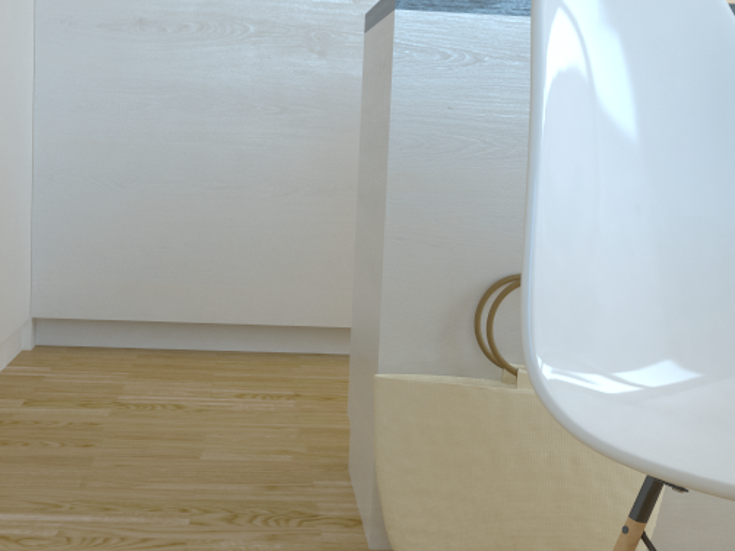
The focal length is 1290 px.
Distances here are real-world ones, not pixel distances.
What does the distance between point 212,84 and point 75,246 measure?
2.09ft

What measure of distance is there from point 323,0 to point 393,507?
2155 mm

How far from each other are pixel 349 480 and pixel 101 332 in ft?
5.26

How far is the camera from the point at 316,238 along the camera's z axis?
3.95 meters

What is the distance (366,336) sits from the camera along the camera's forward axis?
2.42m

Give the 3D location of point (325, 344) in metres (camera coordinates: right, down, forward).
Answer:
(-0.13, 0.22, 4.08)

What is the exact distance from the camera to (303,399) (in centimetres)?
339

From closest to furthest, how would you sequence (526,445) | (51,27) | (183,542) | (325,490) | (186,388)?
(526,445) < (183,542) < (325,490) < (186,388) < (51,27)

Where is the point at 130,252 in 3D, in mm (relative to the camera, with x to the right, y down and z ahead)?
(-714, -70, 3906)

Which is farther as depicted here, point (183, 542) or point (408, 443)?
point (183, 542)

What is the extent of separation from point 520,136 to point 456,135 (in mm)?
108

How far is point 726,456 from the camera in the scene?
1.12 m

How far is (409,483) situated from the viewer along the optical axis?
2.07 metres

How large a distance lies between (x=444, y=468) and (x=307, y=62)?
207cm

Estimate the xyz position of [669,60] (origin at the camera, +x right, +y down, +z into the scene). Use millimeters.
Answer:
(302, -214, 1292)

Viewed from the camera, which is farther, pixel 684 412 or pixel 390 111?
pixel 390 111

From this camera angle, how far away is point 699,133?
1.30 metres

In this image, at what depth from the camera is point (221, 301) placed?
3.95 m

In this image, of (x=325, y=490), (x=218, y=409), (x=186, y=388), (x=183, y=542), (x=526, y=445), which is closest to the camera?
(x=526, y=445)

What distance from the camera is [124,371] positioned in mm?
3649

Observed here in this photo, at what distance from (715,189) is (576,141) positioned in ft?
0.65

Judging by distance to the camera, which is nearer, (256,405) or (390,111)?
(390,111)

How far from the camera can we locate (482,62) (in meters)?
2.13
